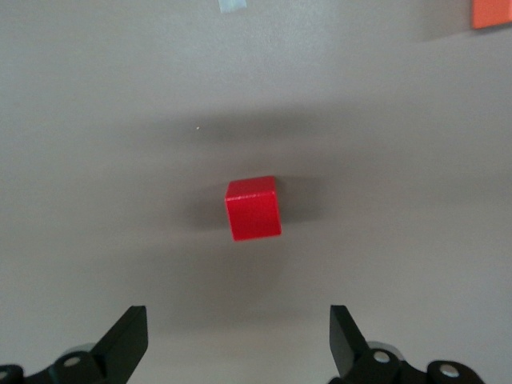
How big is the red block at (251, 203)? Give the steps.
Physical span ≈ 6.5 cm
Edges: (248, 178), (256, 238)
Span in pixels = √((256 − 248)² + (238 − 178)²) = 61 px
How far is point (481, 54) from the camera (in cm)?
29.3
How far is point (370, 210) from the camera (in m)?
0.353
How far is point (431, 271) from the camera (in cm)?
38.5
